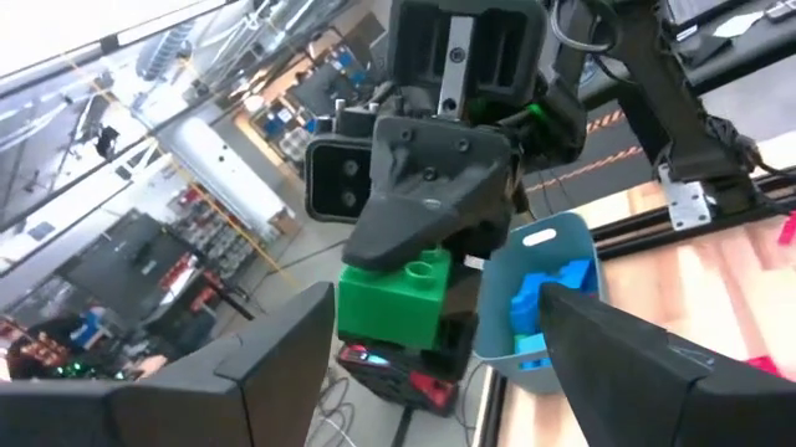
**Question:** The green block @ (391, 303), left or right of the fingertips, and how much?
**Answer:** Left 1.3cm

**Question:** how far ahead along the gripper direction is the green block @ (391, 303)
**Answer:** 0.8cm

